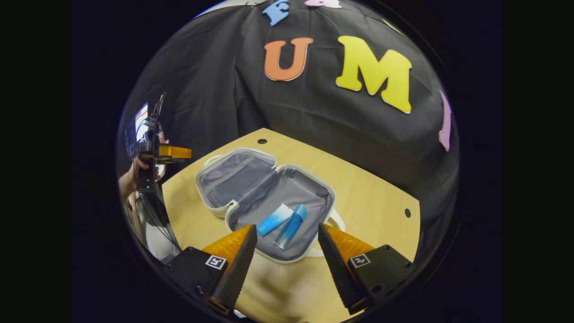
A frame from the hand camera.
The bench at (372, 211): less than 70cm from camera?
Yes.

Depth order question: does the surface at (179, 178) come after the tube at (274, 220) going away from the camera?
Yes.

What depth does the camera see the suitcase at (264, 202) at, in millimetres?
About 420mm.

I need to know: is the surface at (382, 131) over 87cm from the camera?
No.

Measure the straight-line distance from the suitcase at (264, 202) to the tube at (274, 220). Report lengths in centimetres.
About 8.2cm.

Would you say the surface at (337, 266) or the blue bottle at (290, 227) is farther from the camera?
The blue bottle at (290, 227).

